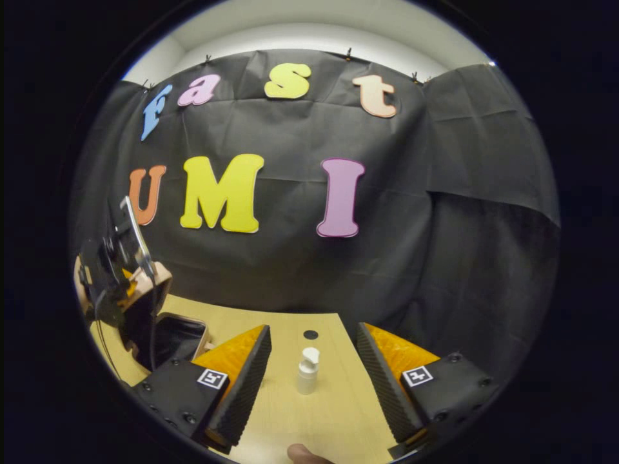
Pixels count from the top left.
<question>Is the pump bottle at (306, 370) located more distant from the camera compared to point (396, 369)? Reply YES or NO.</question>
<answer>YES</answer>
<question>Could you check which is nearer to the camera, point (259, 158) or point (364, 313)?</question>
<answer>Point (259, 158)</answer>
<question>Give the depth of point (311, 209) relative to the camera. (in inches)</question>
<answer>30.6 in</answer>
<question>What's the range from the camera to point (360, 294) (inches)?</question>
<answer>34.5 in</answer>
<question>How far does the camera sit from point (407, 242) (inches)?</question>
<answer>34.2 in</answer>
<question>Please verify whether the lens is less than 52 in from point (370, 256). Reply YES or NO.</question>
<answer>YES</answer>
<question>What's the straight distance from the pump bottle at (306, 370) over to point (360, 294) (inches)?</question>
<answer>22.3 in</answer>
